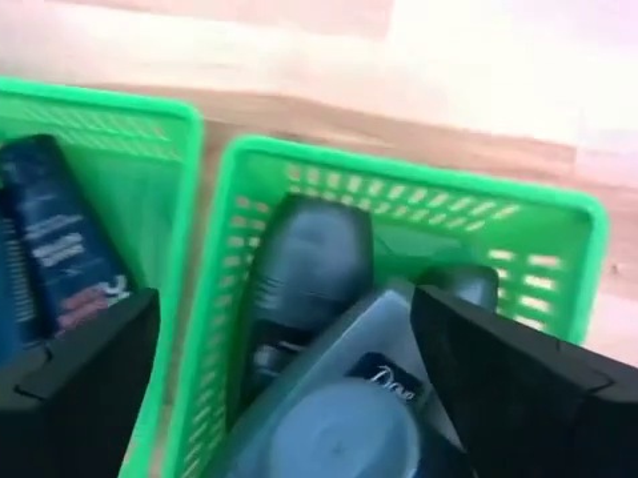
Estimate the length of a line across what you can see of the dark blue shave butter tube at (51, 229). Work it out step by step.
Actual size ≈ 3.1 cm
Opposite edges: (21, 243), (92, 211)
Apparent size = √((92 - 21)² + (243 - 211)²) = 78 px
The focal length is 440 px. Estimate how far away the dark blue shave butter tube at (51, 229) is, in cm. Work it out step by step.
Distance from the camera = focal length · actual size / apparent size = 440 · 3.1 / 78 = 17.5 cm
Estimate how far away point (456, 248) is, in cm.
16.5
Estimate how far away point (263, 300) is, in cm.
14.8
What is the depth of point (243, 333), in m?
0.151
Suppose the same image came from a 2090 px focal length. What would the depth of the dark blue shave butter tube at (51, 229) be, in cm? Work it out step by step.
Distance from the camera = focal length · actual size / apparent size = 2090 · 3.1 / 78 = 83.1 cm
